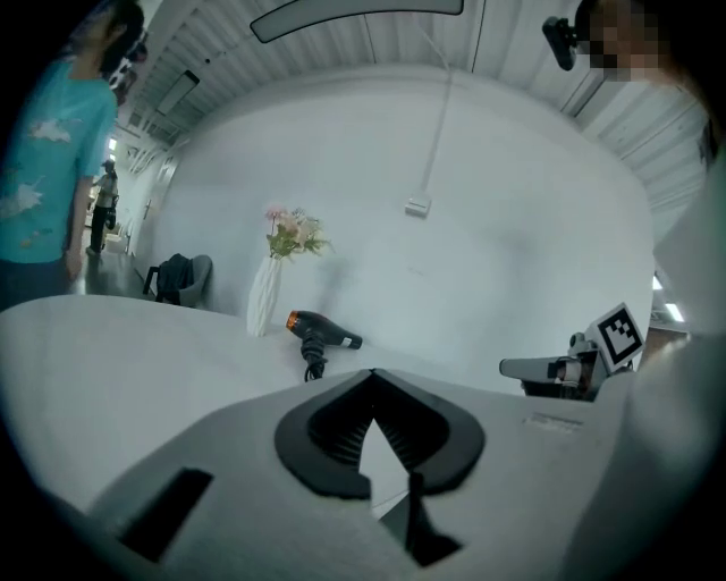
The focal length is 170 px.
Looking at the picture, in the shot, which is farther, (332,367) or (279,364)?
(332,367)

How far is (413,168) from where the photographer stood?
65.0cm

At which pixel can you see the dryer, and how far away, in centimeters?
(320, 330), 46.2 centimeters

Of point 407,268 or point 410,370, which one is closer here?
point 410,370

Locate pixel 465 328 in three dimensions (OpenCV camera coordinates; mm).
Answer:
(389, 155, 604)

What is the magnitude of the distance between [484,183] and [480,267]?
382 mm

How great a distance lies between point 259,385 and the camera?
0.841ft

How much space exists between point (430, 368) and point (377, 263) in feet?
1.496

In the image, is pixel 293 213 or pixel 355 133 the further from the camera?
pixel 355 133

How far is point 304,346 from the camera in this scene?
373 mm

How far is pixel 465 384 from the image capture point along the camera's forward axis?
1.949 ft

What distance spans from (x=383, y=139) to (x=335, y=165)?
27.5 cm

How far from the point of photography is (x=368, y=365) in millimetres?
471

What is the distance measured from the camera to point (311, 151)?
0.759 metres

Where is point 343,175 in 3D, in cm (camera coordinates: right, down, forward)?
(-10.6, -53.6, 71.7)

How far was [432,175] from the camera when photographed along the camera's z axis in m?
0.633

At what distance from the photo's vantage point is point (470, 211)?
603 mm

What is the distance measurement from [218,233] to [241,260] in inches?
13.40
